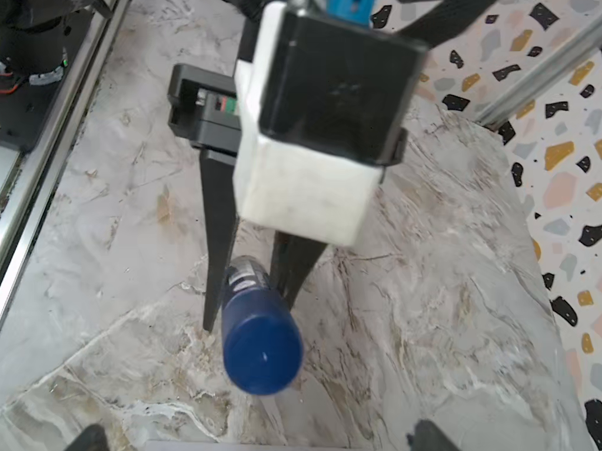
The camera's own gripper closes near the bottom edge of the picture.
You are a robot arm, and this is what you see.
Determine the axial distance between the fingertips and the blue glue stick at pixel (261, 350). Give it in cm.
Looks like 2.7 centimetres.

